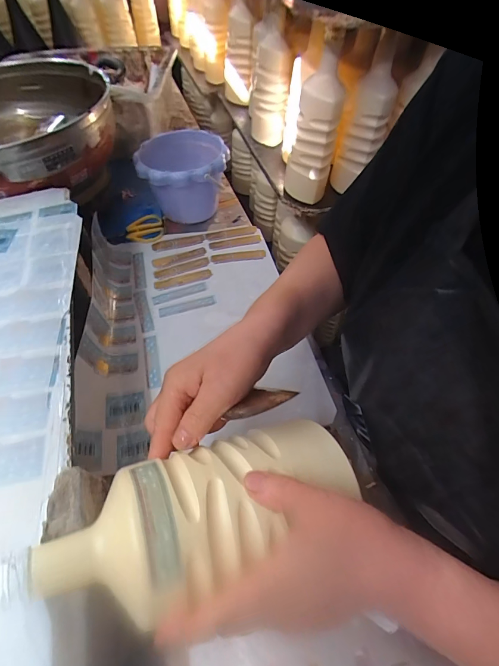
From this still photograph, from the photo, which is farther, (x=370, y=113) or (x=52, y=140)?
(x=370, y=113)

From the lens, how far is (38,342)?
33.5 centimetres

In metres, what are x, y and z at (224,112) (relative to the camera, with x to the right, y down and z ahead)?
(-0.085, -0.755, 1.179)

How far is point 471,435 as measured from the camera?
0.789ft

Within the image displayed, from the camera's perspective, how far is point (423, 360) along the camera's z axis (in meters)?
0.264

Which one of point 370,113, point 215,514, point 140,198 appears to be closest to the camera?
point 215,514

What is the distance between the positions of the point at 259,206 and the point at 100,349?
65.4 cm

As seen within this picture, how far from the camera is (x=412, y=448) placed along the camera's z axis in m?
0.282

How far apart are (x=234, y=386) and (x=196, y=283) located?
321 mm

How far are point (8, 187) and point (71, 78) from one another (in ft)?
0.971

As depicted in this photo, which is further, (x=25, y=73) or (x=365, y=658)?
(x=25, y=73)

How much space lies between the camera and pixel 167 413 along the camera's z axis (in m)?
0.271

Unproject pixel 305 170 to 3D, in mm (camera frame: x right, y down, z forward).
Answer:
(97, -282, 597)

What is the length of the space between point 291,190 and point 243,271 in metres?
0.199

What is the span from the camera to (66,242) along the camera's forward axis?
0.419 m

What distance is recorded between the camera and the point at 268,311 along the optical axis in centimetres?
30.6

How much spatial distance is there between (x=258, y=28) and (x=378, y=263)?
0.755 meters

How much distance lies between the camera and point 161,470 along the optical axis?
0.244 m

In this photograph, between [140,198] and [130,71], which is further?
[130,71]

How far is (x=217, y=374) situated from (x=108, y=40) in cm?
166.6

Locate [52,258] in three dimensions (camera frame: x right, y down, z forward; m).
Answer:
(-0.230, -0.086, 0.400)

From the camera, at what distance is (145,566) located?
195 millimetres

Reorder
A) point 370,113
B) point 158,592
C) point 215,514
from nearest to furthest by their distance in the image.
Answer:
1. point 158,592
2. point 215,514
3. point 370,113
